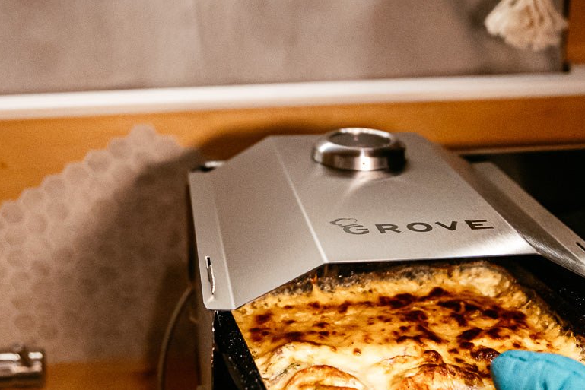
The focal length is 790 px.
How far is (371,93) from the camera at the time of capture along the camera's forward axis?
3.96 feet

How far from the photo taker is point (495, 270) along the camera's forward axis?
926 millimetres

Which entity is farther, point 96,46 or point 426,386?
point 96,46

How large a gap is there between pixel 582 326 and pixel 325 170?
32 cm

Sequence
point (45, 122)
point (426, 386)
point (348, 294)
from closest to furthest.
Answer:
point (426, 386) → point (348, 294) → point (45, 122)

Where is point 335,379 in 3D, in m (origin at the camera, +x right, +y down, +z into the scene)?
(0.04, 0.17, 0.71)

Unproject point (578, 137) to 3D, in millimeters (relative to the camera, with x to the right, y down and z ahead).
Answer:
(458, -92, 1300)

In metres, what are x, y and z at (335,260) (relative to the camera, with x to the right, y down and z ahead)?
(0.04, 0.06, 0.71)

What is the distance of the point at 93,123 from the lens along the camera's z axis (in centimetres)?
119

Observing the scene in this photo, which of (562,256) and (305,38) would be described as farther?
(305,38)

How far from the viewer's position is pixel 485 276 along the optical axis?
0.93 metres

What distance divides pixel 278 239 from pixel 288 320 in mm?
106

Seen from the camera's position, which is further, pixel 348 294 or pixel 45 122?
pixel 45 122

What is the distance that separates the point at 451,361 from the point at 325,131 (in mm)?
556

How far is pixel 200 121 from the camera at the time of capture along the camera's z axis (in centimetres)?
121

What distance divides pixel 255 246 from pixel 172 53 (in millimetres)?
534

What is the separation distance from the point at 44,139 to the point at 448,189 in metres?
0.63

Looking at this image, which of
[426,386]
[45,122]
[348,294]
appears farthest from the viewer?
[45,122]

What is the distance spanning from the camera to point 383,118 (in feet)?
4.08

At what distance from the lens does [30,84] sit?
3.95 ft

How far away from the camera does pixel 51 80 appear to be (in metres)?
1.21

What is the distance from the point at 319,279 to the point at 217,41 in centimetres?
49

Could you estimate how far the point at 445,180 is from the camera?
2.97 feet
